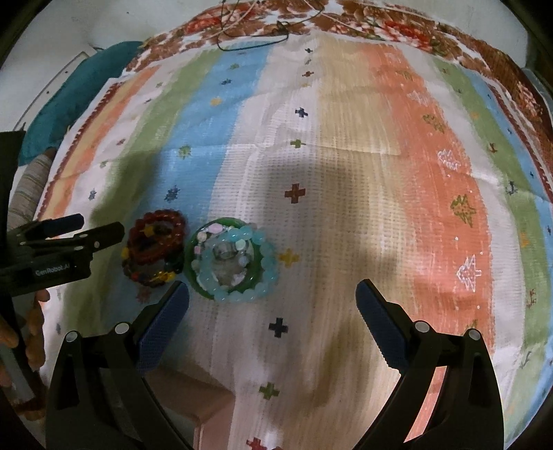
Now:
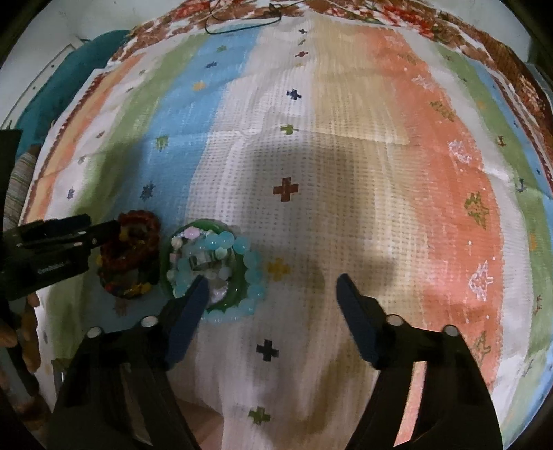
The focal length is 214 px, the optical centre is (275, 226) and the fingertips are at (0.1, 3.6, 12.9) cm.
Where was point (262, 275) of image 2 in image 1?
[275, 262]
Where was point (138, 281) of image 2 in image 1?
[164, 270]
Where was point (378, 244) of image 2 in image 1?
[372, 238]
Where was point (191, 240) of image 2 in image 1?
[215, 234]
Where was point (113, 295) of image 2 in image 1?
[140, 283]
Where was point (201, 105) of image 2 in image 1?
[220, 119]
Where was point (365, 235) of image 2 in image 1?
[361, 230]
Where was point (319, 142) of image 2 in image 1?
[323, 154]
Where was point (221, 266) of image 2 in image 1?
[241, 255]
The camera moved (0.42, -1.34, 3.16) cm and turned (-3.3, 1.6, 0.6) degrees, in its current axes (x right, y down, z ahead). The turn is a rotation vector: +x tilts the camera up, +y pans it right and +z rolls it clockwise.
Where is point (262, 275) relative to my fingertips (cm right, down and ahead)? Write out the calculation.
In image 1: (275, 262)
Lens distortion: small
With the camera's turn undone = (275, 262) rotated by (3.3, -1.6, -0.6) degrees = (269, 249)
Disparity in y = 249 - 275 = -26 px
Pixels from centre = 249 - 226 = 23 px
Depth = (focal length * move down - pixels from centre * move ahead) / disparity = (214 * (-1.34) - 23 * 3.16) / (-26) = (-286.76 - 72.68) / (-26) = -359.44 / (-26) = 13.8 cm
Right of the camera = (x - centre x) * depth / focal length = (262 - 275) * 13.8 / 214 = -0.8 cm
Down from the camera = (y - centre y) * depth / focal length = (275 - 226) * 13.8 / 214 = 3.2 cm
Offset = (right, down, depth) - fingertips = (-0.8, 3.2, 13.8) - (0.1, 3.6, 12.9) = (-0.9, -0.4, 0.9) cm
Would the fingertips close on that exact spot? maybe
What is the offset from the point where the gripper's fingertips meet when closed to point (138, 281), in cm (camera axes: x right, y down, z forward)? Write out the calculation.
In image 1: (164, 270)
Lens distortion: too large to triangulate
Estimated depth: about 14.5 cm
Right of the camera: about -11.4 cm
Down from the camera: about 4.6 cm
Offset = (right, down, depth) - fingertips = (-11.4, 4.6, 14.5) - (0.1, 3.6, 12.9) = (-11.5, 1.0, 1.6) cm
Would the fingertips close on that exact spot? no
